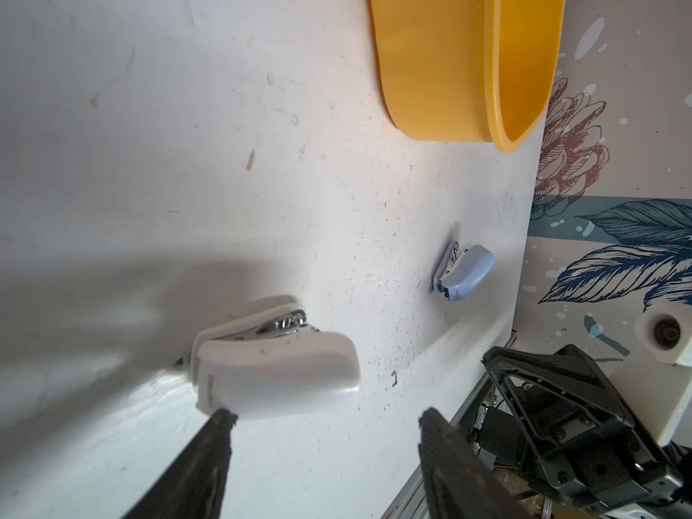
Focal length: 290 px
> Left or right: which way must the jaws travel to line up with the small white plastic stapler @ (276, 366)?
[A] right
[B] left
B
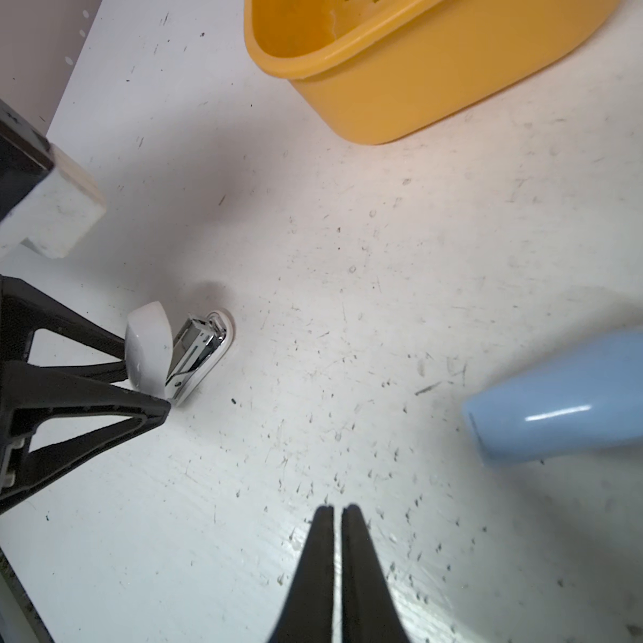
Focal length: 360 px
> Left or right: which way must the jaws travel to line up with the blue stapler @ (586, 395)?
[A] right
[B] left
A
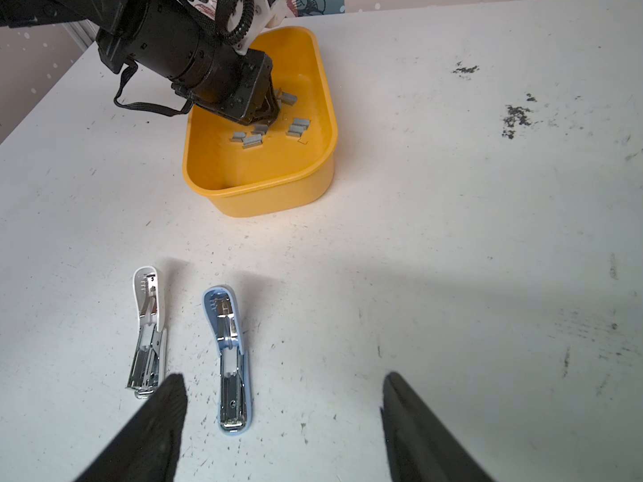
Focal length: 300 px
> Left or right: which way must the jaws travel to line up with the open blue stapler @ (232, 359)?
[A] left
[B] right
A
